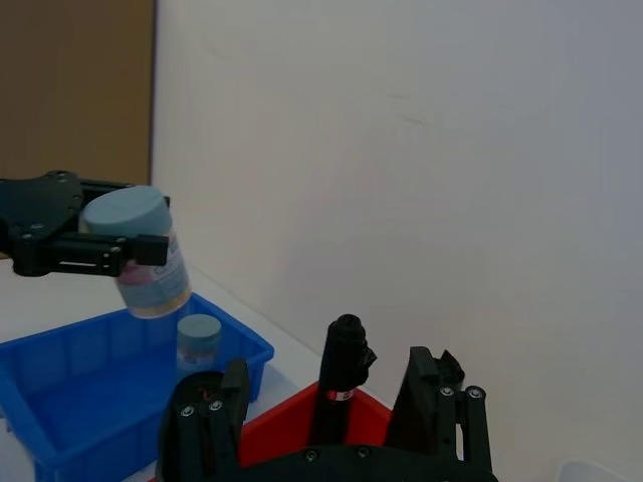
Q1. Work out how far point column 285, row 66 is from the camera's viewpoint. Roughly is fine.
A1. 55 cm

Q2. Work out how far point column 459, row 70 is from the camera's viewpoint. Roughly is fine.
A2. 40 cm

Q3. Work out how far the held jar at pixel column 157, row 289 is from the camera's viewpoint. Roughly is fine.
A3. 26 cm

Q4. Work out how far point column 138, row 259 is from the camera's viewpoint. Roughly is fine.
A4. 24 cm

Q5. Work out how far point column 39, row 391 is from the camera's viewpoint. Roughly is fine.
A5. 43 cm

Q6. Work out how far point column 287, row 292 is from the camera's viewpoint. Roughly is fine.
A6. 62 cm

